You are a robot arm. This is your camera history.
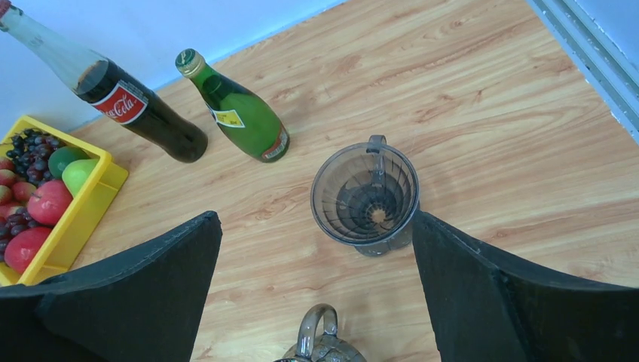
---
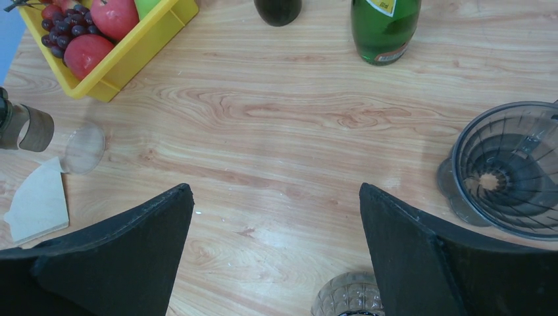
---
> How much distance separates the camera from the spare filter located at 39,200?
Approx. 0.449 meters
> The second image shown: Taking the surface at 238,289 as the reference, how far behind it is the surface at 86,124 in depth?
Approx. 0.138 meters
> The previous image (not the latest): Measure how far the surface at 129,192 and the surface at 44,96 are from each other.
Approx. 0.322 meters
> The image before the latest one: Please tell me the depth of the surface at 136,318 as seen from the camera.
Approx. 0.081 meters
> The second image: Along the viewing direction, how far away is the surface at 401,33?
Approx. 0.284 meters
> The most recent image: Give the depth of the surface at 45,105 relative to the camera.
Approx. 0.515 meters
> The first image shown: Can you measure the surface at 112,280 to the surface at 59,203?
Approx. 0.597 meters
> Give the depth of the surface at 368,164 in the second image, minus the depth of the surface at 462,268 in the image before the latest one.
0.228 meters
